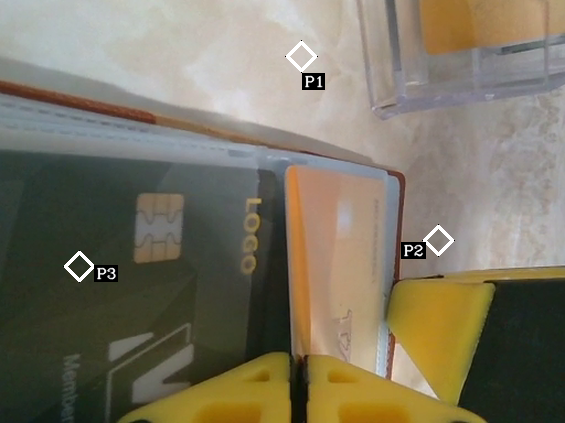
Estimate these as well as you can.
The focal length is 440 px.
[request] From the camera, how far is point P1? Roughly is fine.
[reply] 109 millimetres.
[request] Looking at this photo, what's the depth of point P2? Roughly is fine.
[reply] 186 millimetres.
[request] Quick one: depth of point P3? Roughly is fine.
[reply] 63 millimetres.
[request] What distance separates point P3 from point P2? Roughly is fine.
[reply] 156 millimetres.
